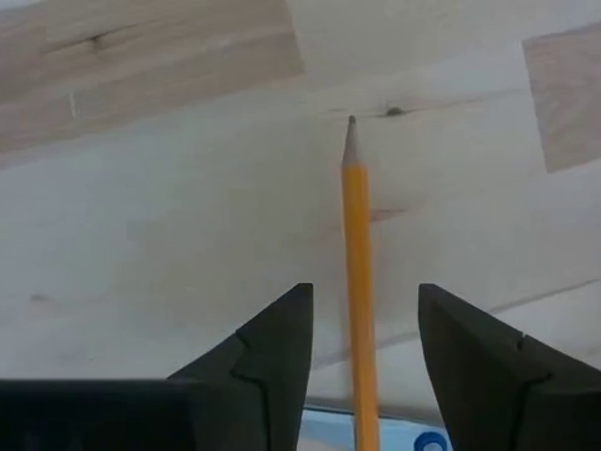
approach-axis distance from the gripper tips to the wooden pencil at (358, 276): 0.026 meters
